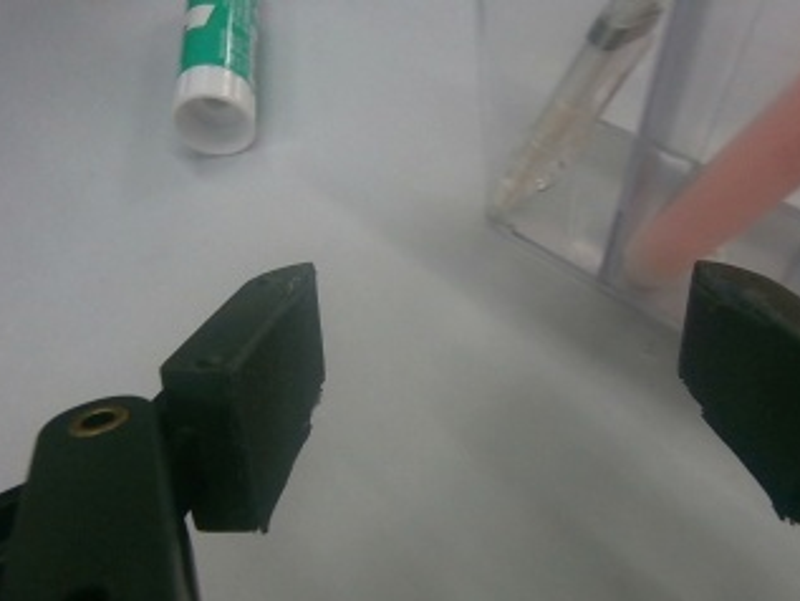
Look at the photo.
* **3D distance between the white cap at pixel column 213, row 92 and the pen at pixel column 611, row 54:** 11.8 centimeters
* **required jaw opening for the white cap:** 2.3 centimeters
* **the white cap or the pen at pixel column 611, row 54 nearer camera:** The pen
